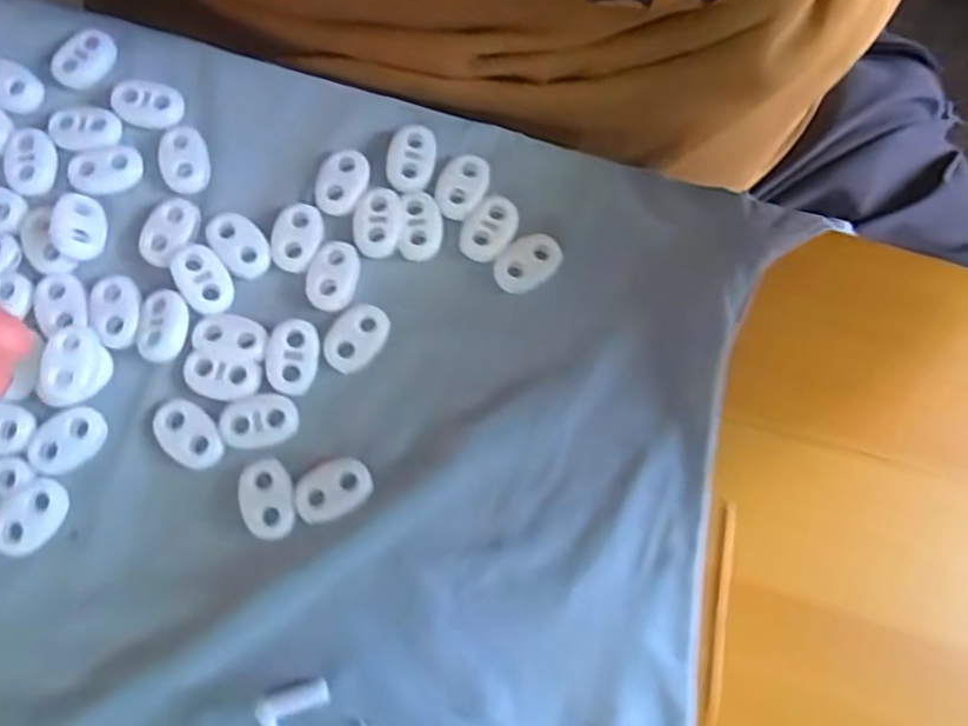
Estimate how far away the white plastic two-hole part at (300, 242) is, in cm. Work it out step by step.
Opposite edges: (298, 202), (298, 273)
Actual span ≈ 2.2 cm
Span in pixels = 273 − 202 = 71 px
Focal length ≈ 680 px
Depth = focal length × actual span / span in pixels = 680 × 2.2 / 71 = 21.1 cm
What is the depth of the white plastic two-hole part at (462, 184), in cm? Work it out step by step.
Opposite edges: (462, 155), (462, 221)
Actual span ≈ 2.1 cm
Span in pixels = 221 − 155 = 66 px
Depth = focal length × actual span / span in pixels = 680 × 2.1 / 66 = 21.6 cm
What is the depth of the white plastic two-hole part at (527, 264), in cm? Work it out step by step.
Opposite edges: (498, 287), (556, 240)
Actual span ≈ 2.3 cm
Span in pixels = √((556 − 498)² + (287 − 240)²) = 75 px
Depth = focal length × actual span / span in pixels = 680 × 2.3 / 75 = 20.9 cm
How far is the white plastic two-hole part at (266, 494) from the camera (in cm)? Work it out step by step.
Opposite edges: (267, 458), (267, 540)
Actual span ≈ 2.3 cm
Span in pixels = 540 − 458 = 82 px
Depth = focal length × actual span / span in pixels = 680 × 2.3 / 82 = 19.1 cm
